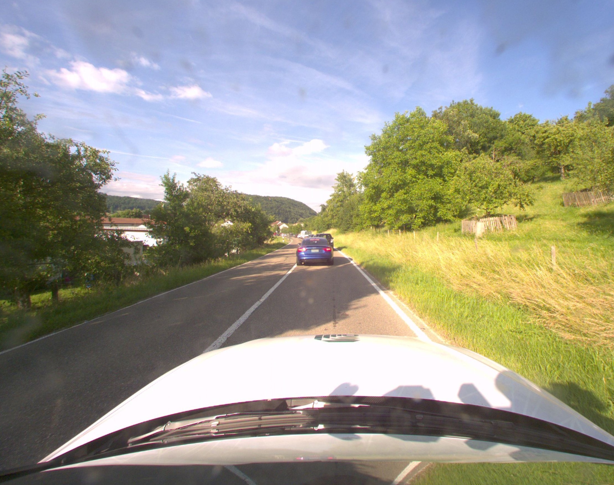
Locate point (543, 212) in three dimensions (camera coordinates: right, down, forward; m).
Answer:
(16.49, -2.06, 17.19)

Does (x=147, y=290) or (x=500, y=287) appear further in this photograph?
(x=147, y=290)

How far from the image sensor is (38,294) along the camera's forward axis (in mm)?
15785

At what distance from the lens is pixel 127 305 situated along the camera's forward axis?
6585mm

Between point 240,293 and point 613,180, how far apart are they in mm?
12842

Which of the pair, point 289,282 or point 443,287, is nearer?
point 443,287

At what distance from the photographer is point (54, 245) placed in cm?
719

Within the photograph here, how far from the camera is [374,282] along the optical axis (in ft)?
27.6

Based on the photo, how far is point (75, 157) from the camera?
686 centimetres

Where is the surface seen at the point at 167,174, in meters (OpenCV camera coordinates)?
(-7.16, -3.52, 14.65)

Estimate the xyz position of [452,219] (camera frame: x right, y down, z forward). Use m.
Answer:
(13.15, -2.04, 22.94)

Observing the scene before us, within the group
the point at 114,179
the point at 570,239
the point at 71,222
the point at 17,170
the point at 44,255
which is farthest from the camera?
the point at 114,179

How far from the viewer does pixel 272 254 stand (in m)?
21.1

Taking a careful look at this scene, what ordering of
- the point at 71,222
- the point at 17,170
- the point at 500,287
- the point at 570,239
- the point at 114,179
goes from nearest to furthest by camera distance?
the point at 500,287
the point at 17,170
the point at 570,239
the point at 71,222
the point at 114,179

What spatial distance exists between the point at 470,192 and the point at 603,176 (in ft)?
27.3

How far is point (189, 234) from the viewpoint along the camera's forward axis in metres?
14.2

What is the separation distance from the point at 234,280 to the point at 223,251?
11.0m

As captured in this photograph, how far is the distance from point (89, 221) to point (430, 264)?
16.5 metres

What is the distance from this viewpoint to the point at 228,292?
752cm

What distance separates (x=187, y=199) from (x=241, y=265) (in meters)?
4.44

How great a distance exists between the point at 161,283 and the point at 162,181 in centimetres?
838

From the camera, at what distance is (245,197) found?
26346 mm
